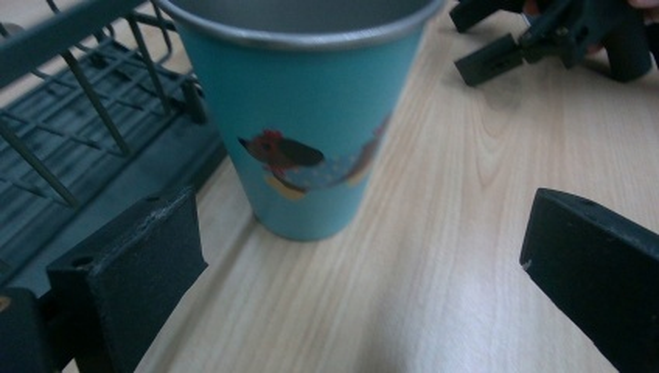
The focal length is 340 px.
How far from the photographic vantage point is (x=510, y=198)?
0.19 meters

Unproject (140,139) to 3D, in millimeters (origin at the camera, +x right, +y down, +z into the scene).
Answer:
(-98, -25, 173)

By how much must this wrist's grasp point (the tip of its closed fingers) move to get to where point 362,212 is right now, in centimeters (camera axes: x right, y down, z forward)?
(0.8, 0.6, 6.9)

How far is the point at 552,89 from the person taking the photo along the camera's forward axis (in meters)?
0.26

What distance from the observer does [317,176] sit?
122 mm

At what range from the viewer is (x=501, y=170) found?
0.21 meters

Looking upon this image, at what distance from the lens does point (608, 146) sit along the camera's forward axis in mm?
223

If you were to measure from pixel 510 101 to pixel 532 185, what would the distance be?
0.08 metres

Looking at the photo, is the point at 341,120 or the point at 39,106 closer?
the point at 341,120

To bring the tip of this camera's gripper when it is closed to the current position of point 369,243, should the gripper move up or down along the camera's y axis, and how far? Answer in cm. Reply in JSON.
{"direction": "down", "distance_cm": 2.1}

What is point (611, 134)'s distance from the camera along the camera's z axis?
0.755 ft

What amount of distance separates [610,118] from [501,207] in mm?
133

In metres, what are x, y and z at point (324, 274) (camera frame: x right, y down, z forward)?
(-0.003, 0.041, 0.160)

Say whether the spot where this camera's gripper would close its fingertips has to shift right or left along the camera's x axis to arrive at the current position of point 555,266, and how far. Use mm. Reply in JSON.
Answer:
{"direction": "right", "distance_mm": 43}

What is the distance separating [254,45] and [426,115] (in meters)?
0.18

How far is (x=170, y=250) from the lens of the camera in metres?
0.07

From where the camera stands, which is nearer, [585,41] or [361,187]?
[361,187]

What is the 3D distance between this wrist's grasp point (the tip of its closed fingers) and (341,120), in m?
0.03

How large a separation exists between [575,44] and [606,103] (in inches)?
3.32

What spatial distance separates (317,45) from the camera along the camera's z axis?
0.07 m

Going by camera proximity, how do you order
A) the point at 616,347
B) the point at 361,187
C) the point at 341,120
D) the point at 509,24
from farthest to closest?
the point at 509,24 → the point at 361,187 → the point at 341,120 → the point at 616,347

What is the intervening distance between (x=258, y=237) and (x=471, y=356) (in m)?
0.11

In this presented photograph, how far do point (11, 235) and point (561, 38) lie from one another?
29.5 cm

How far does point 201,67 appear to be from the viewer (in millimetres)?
92

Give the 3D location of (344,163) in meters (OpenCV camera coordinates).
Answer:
(0.005, -0.008, 0.120)

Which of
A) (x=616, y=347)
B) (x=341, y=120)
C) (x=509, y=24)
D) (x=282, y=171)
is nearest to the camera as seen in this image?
(x=616, y=347)

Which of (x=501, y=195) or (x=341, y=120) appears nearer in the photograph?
(x=341, y=120)
